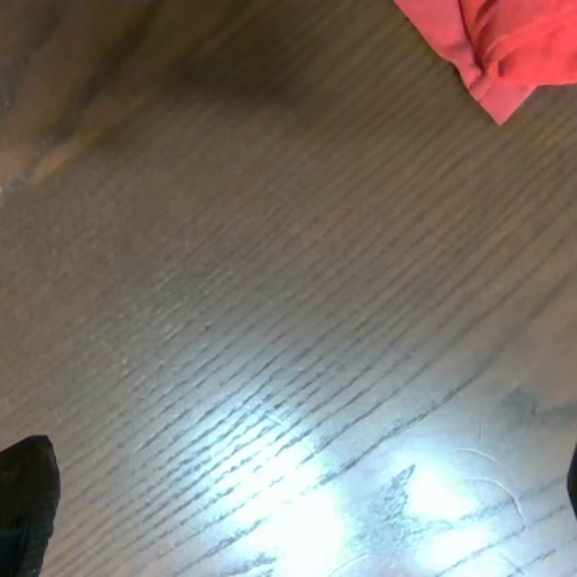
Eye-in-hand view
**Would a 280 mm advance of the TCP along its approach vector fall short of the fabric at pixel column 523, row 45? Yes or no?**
No

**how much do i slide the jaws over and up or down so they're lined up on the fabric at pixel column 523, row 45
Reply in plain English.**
Lining the jaws up with the fabric at pixel column 523, row 45 requires a translation of 76 mm to the right and 73 mm up.

